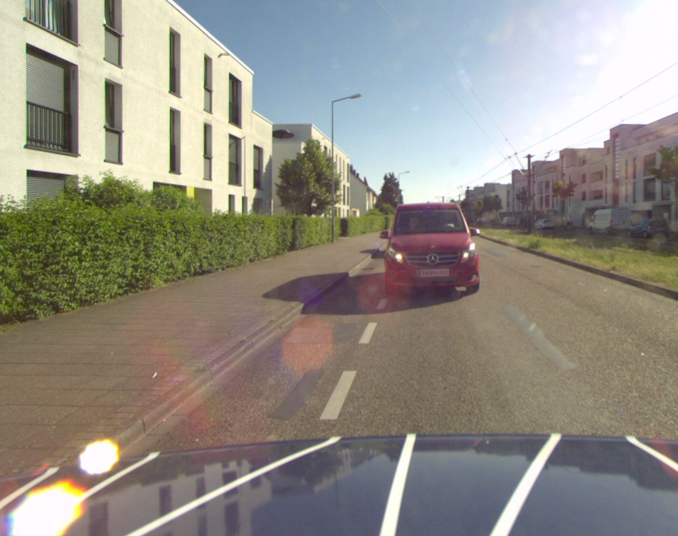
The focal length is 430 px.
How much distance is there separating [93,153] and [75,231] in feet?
21.4

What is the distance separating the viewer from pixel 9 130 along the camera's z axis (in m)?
10.3

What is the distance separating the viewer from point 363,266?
581 inches

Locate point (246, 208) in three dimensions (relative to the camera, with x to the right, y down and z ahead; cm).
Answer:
(-448, -318, 2295)

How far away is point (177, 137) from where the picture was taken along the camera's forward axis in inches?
651

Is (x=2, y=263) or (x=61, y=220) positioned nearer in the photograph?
(x=2, y=263)

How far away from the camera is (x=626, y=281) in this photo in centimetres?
843

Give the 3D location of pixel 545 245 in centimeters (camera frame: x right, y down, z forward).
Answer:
(857, -90, 1642)

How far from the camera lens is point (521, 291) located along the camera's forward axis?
27.6 ft

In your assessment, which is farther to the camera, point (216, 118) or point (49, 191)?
point (216, 118)

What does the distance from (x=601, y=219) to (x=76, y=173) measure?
40216mm

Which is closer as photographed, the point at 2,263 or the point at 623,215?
the point at 2,263

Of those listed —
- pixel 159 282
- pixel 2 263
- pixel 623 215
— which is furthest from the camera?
pixel 623 215

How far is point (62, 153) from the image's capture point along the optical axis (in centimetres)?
1196

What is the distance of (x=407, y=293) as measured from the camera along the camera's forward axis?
7.93 metres

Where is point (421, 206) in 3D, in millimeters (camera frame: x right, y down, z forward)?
(2052, -1467, 9910)

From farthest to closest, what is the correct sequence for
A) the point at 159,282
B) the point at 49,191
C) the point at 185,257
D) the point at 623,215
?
the point at 623,215 > the point at 49,191 > the point at 185,257 > the point at 159,282

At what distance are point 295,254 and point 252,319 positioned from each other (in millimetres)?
10985

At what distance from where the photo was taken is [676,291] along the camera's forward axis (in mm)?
7040

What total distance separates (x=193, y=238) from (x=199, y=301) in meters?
2.34

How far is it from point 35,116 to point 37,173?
4.56 ft

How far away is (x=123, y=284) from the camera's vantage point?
857 centimetres

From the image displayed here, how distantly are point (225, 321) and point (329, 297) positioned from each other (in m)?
2.91
